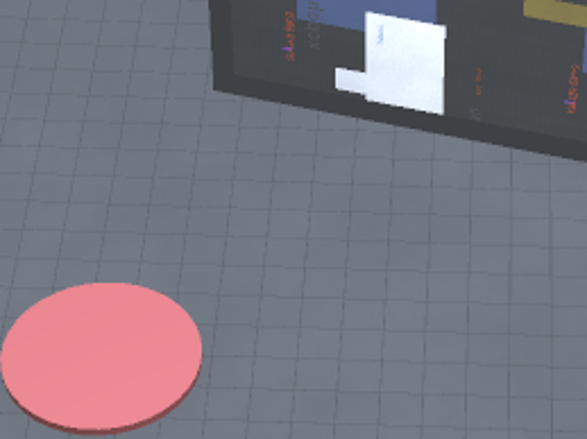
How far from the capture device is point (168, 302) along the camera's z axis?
44.78 inches

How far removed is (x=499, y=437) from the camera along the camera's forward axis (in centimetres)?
108.2

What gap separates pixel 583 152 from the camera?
0.985m

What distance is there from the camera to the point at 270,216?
1.181m
